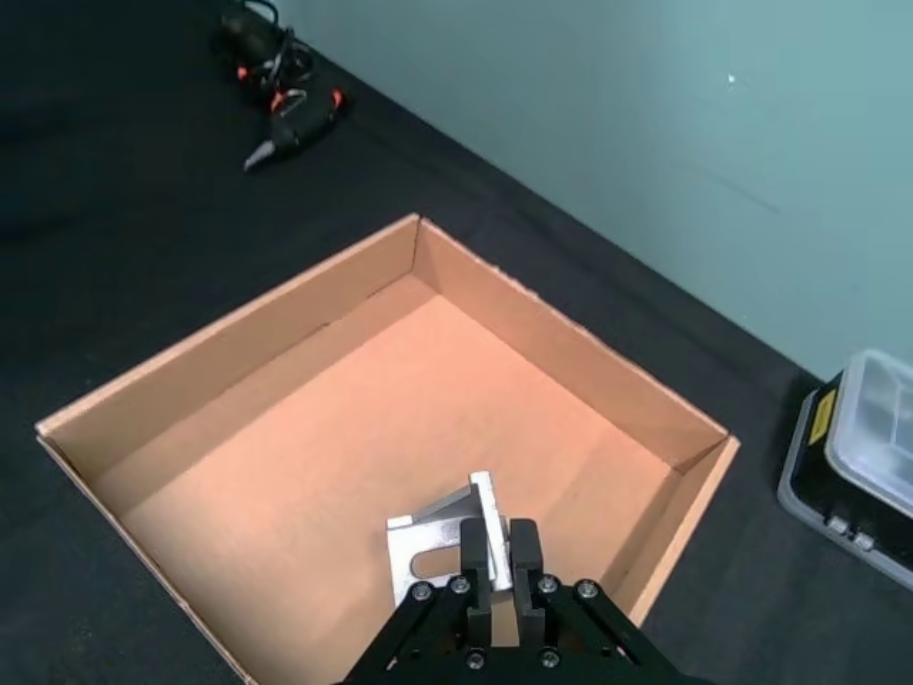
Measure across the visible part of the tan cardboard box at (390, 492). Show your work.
Real span ≈ 21.2 cm
Edges: (184, 610), (624, 360)
Apparent span = √((624 - 184)² + (610 - 360)²) = 506 px
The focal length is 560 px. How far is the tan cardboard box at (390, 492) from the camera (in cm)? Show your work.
Distance = focal length × real span / apparent span = 560 × 21.2 / 506 = 23.5 cm
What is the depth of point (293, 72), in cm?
39.1
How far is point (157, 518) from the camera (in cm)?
21.9
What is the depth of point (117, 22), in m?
0.46
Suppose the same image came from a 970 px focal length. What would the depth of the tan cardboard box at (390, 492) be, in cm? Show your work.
Distance = focal length × real span / apparent span = 970 × 21.2 / 506 = 40.6 cm
